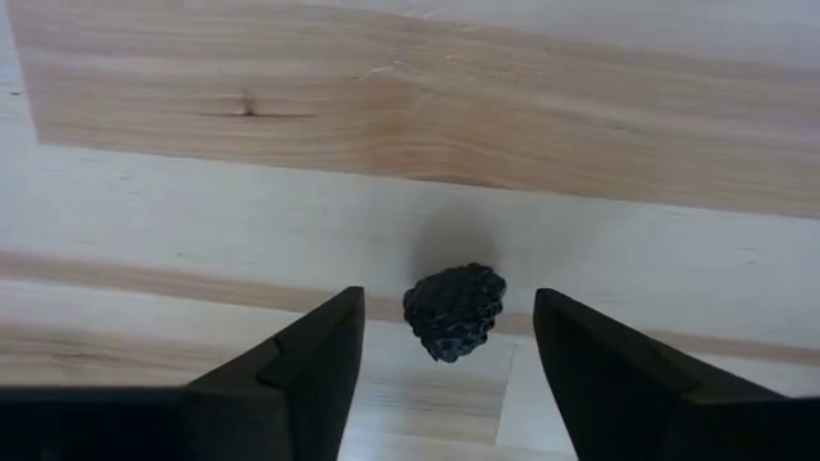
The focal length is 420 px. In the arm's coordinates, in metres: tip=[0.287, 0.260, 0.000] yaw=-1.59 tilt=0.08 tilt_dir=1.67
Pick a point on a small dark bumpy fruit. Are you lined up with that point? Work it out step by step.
Small dark bumpy fruit: pixel (455, 310)
Where the gripper would land: (451, 302)
Offset right in the picture ≈ 0.001 m
Offset up in the picture ≈ 0.001 m
Picture right, in the arm's axes = (cos(yaw), sin(yaw)) = (cos(-1.59), sin(-1.59)) = (-0.019, -1.000)
Picture up, in the arm's axes = (-sin(yaw), cos(yaw)) = (1.000, -0.019)
Move = offset right * picture right + offset up * picture up = 0.001 * (-0.019, -1.000) + 0.001 * (1.000, -0.019) = (0.001, -0.001) m
New position = tip + move = (0.287, 0.260) + (0.001, -0.001) = (0.288, 0.259) m
Length of the move = sqrt(0.001^2 + (-0.001)^2) = 0.001 m
Lined up (within 0.02 m)? 0.001 < 0.02, so yes
